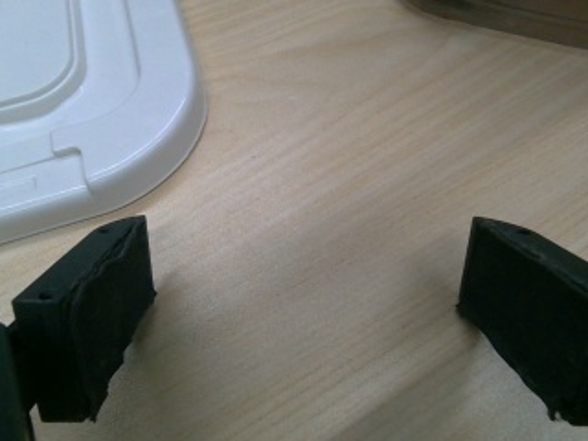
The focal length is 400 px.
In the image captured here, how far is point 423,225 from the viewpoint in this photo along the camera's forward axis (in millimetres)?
116

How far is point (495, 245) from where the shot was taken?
8.3 cm

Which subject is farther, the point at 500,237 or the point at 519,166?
the point at 519,166

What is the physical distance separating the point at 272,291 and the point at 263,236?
0.016 metres

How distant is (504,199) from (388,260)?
4.2 cm

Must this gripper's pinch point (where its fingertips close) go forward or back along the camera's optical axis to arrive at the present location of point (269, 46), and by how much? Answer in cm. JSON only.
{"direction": "forward", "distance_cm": 3.4}

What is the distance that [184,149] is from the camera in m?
0.120

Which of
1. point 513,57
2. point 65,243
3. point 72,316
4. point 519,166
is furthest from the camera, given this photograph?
point 513,57

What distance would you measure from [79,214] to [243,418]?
0.070 meters

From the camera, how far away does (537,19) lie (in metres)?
0.154

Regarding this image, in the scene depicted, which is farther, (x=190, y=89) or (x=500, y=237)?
(x=190, y=89)

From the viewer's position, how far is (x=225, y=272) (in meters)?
0.106

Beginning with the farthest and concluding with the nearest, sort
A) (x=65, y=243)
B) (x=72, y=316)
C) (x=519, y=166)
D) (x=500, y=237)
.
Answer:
(x=519, y=166) > (x=65, y=243) > (x=500, y=237) > (x=72, y=316)

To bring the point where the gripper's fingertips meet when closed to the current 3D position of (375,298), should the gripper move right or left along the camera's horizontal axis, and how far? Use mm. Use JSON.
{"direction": "right", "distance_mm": 18}

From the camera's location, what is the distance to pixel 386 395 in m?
0.094

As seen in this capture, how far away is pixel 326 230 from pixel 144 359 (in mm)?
58

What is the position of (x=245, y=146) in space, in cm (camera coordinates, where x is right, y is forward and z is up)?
(-1.6, 12.6, 2.4)

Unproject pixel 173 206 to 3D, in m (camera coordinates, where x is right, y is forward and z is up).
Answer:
(-0.035, 0.115, 0.004)

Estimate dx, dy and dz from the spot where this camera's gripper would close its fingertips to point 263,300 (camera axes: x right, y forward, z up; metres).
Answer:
(-0.011, -0.011, -0.013)

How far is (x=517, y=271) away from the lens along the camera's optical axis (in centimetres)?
7.8

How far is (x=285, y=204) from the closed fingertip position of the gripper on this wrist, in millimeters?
14

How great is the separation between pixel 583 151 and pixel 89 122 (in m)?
0.153

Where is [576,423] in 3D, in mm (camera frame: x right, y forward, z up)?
(47, 68, -34)

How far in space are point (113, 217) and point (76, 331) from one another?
0.057 m

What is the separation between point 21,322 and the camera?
0.058m

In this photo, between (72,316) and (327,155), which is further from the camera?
(327,155)

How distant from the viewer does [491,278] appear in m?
0.084
